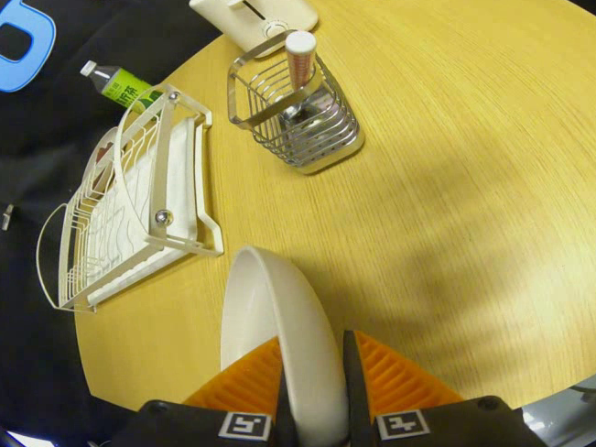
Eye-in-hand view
- Tell me the distance from the viewpoint to the spoon at (300, 59).
- 13.5 centimeters.
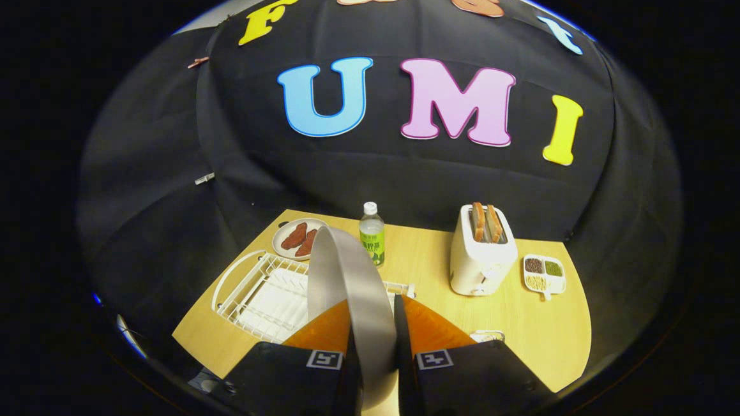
- Tell me the distance from the viewpoint to the green-labelled bottle at (371, 233).
- 48.0 centimeters.
